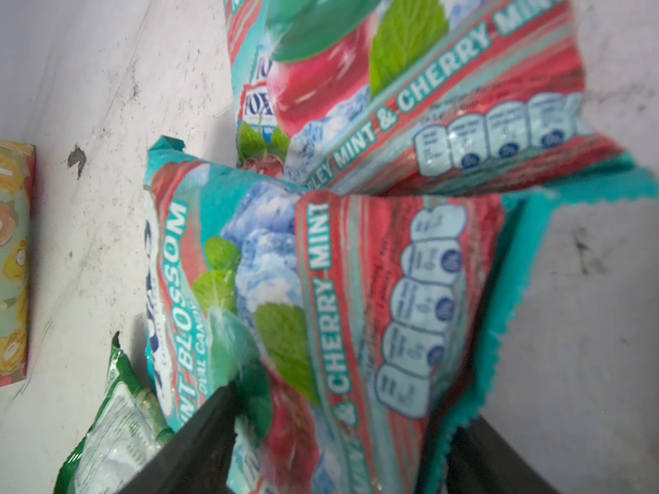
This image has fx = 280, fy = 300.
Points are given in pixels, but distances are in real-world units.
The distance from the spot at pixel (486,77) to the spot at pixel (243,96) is 8.7 cm.
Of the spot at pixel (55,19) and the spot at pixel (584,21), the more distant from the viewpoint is the spot at pixel (55,19).
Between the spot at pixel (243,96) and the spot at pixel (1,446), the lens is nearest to the spot at pixel (243,96).
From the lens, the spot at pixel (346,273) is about 6.2 cm away.
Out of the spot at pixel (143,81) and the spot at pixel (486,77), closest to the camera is the spot at pixel (486,77).
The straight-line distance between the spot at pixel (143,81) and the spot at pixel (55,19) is 17.3 cm.
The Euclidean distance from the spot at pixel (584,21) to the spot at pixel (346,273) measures 10.3 cm.
